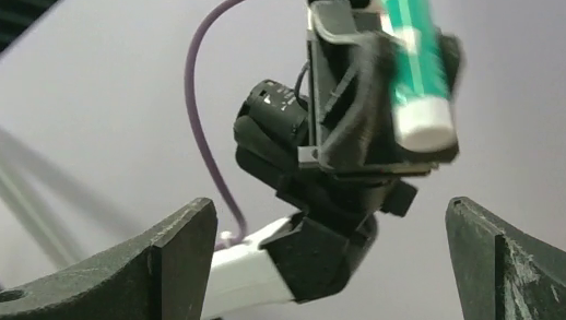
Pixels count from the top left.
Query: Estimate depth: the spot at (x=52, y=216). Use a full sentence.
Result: Seen from the camera, the spot at (x=52, y=216) lies at a depth of 90.0 cm.
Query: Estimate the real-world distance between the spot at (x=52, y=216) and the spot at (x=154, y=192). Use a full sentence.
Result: The Euclidean distance from the spot at (x=52, y=216) to the spot at (x=154, y=192) measures 20.3 cm.
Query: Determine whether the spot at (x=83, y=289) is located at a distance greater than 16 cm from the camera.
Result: no
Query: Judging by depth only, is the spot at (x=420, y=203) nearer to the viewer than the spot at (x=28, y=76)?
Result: yes
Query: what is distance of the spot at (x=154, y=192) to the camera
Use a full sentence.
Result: The spot at (x=154, y=192) sits 84.8 cm from the camera.
